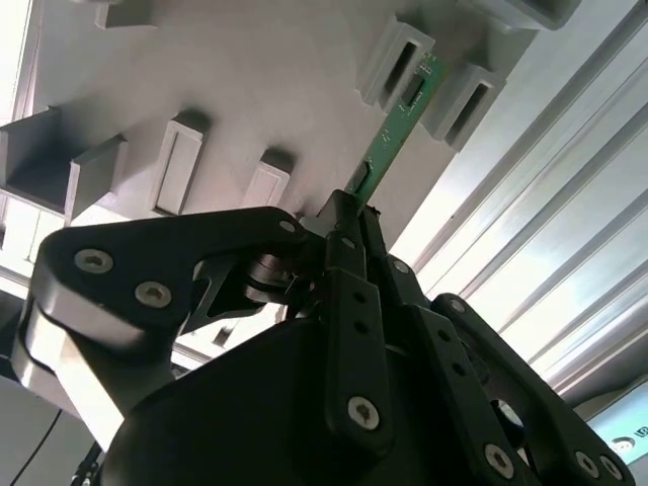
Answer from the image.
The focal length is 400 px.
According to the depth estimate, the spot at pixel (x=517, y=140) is 21 cm from the camera.
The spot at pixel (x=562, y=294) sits 26 cm from the camera.
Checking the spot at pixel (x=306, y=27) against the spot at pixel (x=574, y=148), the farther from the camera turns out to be the spot at pixel (x=574, y=148).
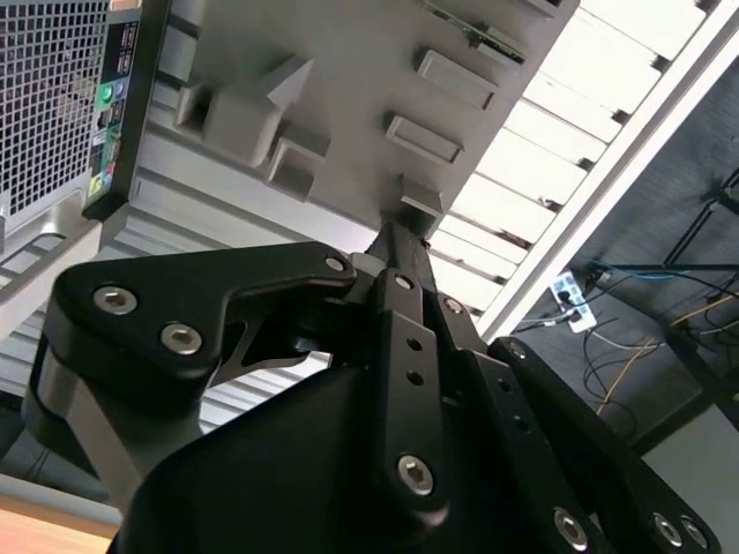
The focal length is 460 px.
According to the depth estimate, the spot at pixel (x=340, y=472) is 7 cm from the camera.
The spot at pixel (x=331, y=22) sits 30 cm from the camera.
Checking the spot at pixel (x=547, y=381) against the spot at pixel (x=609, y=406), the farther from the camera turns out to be the spot at pixel (x=609, y=406).
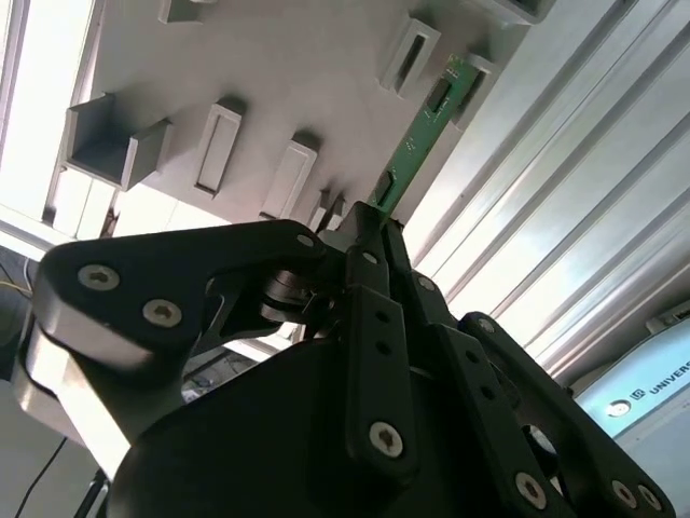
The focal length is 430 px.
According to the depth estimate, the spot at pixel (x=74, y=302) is 7 cm from the camera.
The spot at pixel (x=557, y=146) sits 26 cm from the camera.
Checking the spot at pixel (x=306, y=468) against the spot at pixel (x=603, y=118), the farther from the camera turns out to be the spot at pixel (x=603, y=118).
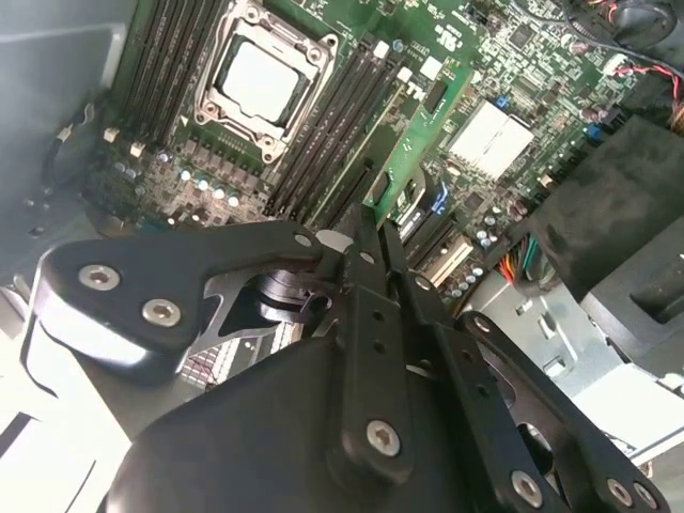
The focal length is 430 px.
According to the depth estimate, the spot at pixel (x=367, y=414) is 7 cm from the camera.
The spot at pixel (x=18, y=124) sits 23 cm from the camera.
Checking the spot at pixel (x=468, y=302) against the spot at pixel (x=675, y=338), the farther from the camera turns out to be the spot at pixel (x=468, y=302).
